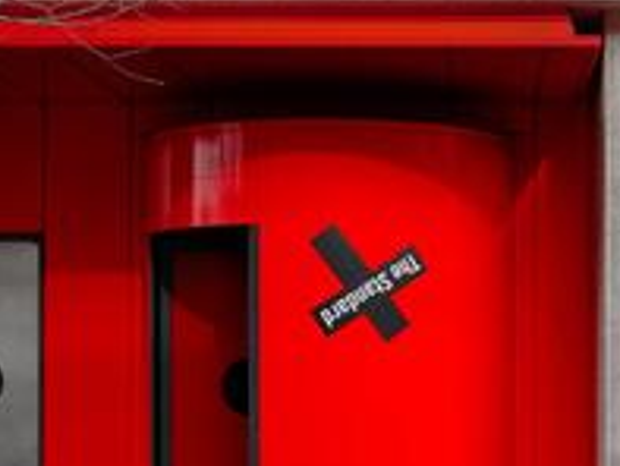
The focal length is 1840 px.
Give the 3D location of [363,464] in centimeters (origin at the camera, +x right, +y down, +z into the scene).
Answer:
(38, 165, 1317)

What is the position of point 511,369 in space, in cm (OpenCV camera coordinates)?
(156, 106, 1420)

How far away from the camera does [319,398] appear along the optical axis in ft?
43.3

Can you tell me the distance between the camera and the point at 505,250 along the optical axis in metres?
14.0

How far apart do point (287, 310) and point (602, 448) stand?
2.52 meters

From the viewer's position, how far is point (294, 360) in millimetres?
13228

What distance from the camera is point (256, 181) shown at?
13359mm

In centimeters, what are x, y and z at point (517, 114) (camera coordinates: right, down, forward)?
(164, -94, 1448)

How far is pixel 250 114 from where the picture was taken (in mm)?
14144

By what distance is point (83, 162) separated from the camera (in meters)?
14.9

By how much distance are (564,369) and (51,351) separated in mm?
4052

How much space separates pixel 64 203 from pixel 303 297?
2573mm

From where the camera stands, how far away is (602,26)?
13.3 metres

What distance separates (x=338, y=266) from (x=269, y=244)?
1.71 ft

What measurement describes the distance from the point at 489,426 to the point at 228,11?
11.8ft

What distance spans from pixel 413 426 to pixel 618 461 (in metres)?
1.50

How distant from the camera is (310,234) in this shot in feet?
43.5

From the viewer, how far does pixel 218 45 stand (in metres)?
12.6
